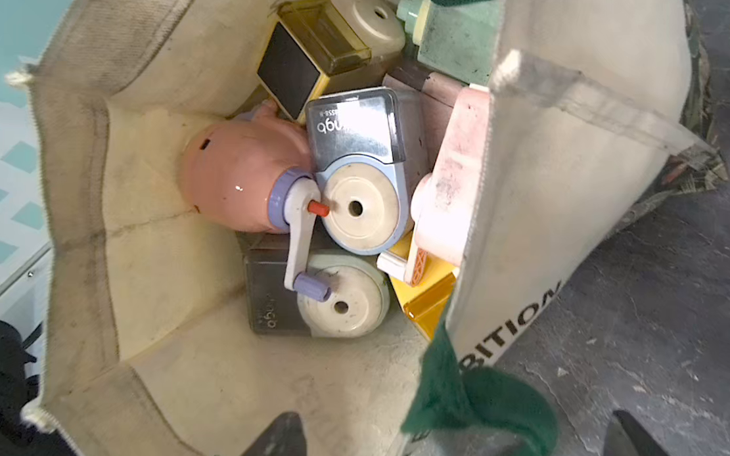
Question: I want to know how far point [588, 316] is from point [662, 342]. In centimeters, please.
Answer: 4.2 centimeters

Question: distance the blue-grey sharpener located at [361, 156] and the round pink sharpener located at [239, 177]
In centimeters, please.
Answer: 7.1 centimeters

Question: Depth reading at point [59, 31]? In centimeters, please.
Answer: 19.6 centimeters

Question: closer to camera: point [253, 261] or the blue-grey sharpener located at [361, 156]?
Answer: the blue-grey sharpener located at [361, 156]

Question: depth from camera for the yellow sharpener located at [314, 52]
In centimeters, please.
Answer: 26.5 centimeters

